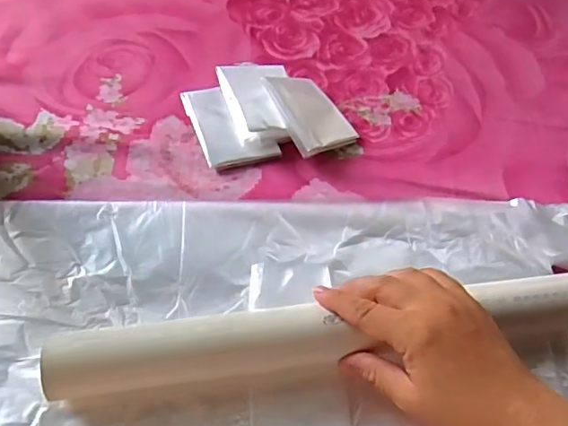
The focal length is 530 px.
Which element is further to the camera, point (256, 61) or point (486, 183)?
point (256, 61)

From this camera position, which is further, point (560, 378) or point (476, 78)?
point (476, 78)

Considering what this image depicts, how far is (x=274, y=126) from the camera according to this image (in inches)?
17.82

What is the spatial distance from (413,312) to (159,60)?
0.353 metres

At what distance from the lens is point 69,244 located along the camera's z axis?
384 mm

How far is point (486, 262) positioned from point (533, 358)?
0.077m

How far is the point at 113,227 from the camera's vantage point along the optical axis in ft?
1.299

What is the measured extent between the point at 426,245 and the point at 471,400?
0.155 meters

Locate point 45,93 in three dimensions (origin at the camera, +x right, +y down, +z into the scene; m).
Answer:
(-0.214, -0.107, 0.477)

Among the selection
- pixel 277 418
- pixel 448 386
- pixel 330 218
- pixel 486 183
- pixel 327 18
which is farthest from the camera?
pixel 327 18

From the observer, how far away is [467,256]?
0.406 metres

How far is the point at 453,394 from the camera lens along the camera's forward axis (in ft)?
0.919

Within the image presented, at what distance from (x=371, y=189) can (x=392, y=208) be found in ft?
0.095

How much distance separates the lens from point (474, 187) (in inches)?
18.02

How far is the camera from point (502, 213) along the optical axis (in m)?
0.423

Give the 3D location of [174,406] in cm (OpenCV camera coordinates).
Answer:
(-6.8, 12.1, 32.9)

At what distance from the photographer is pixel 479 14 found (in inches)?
23.89

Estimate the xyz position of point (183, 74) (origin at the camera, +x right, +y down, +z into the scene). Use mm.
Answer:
(-95, -130, 501)

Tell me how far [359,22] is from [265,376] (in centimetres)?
40.1

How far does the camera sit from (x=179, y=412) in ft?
1.077

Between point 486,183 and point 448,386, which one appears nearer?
point 448,386

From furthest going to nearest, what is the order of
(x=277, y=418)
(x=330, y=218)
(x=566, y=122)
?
1. (x=566, y=122)
2. (x=330, y=218)
3. (x=277, y=418)

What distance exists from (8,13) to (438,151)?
0.441 metres
